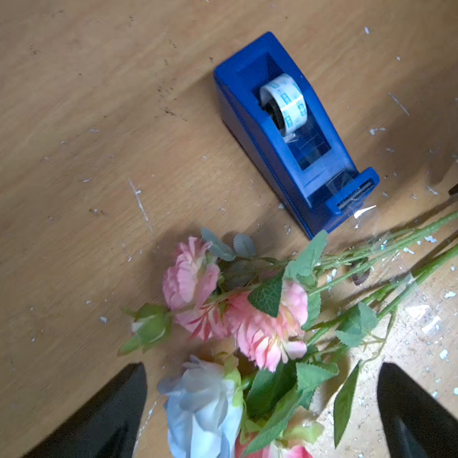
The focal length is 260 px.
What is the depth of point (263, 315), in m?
0.166
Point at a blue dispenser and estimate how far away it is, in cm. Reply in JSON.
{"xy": [310, 172], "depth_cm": 19.8}
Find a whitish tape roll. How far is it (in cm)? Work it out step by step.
Location: (282, 96)
Endpoints: (272, 115), (302, 95)
Apparent span = √((302 − 272)² + (115 − 95)²) = 36 px
True span ≈ 2.5 cm
Depth = focal length × true span / apparent span = 260 × 2.5 / 36 = 18.1 cm
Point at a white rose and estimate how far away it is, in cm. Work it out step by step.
Location: (203, 415)
Endpoints: (167, 416), (232, 403)
Apparent span = √((232 − 167)² + (416 − 403)²) = 66 px
True span ≈ 4.4 cm
Depth = focal length × true span / apparent span = 260 × 4.4 / 66 = 17.3 cm
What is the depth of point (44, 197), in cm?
24.8
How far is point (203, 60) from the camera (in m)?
0.274
